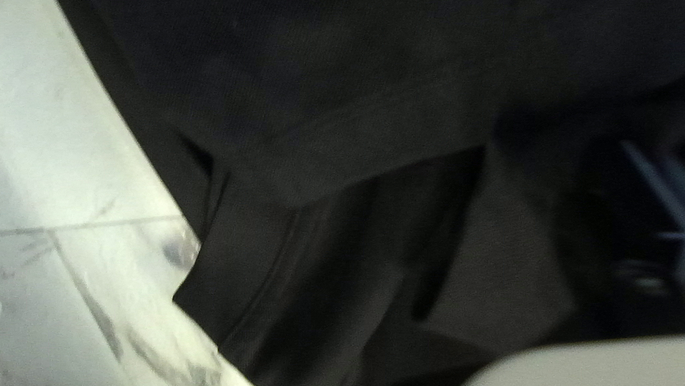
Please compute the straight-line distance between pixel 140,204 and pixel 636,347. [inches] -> around 10 inches
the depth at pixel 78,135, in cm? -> around 28 centimeters
